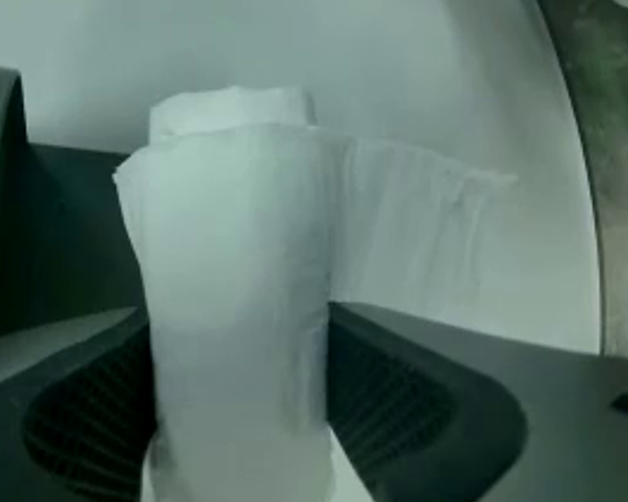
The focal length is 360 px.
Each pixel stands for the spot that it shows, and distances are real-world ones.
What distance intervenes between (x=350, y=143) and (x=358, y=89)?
0.263ft

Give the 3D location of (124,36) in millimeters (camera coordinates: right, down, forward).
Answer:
(-99, -109, 147)

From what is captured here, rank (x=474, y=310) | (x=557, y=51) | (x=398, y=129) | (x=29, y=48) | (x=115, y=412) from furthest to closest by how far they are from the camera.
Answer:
(x=557, y=51) → (x=474, y=310) → (x=398, y=129) → (x=29, y=48) → (x=115, y=412)

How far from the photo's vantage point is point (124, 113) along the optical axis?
5.98 inches

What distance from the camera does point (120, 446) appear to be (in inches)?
3.25

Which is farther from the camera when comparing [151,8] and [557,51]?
[557,51]

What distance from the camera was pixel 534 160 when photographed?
0.50 m

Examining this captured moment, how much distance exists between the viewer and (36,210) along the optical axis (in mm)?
131

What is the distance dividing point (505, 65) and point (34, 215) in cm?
61.1

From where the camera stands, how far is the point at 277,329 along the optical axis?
9.4 centimetres

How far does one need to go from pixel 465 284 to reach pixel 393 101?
17.0 cm

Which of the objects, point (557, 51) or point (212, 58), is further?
point (557, 51)

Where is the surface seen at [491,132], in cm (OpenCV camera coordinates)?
(22.0, -13.1, 41.2)

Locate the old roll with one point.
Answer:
(231, 243)

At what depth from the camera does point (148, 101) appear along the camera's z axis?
0.16 m

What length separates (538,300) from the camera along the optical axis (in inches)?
18.04

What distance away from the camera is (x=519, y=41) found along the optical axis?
56.2 cm

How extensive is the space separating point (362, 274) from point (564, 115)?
76.7 cm
